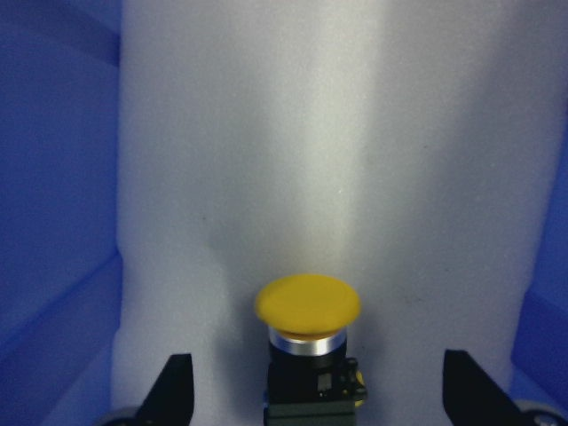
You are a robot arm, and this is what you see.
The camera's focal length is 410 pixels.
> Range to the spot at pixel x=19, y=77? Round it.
Close to 0.10 metres.
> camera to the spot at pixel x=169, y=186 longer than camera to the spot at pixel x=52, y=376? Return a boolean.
True
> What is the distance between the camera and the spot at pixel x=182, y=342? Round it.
Maybe 0.18 metres.
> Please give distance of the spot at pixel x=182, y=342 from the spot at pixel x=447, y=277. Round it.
It comes to 0.12 metres.
